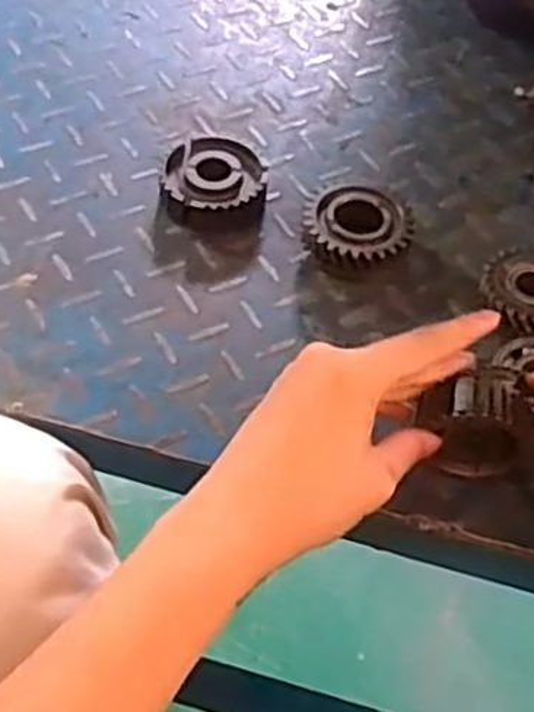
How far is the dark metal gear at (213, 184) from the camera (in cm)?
60.0
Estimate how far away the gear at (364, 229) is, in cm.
56.5
